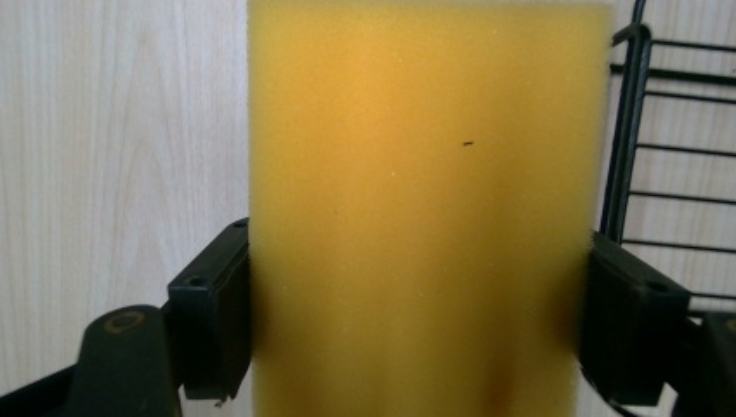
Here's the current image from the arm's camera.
Q: Would you say the sponge near [426, 174] lies more than 4 centimetres from where the camera is? (yes/no)
A: Yes
Q: How far away from the viewer does pixel [386, 214] sit?
A: 6.7 centimetres
Q: Not the pixel distance, the real one: how far is the sponge near [426, 174] from pixel [729, 172]?
A: 18.9 centimetres
Q: Nearer to camera: pixel [221, 145], or pixel [606, 334]?
A: Pixel [606, 334]
Q: Pixel [677, 252] and pixel [497, 240]: distance?
A: 16.3 centimetres
Q: Compare the depth of pixel [729, 172] and pixel [497, 240]; which is closer to the camera?
A: Pixel [497, 240]
Q: Depth estimate for pixel [677, 252], please.
A: 17.5 centimetres
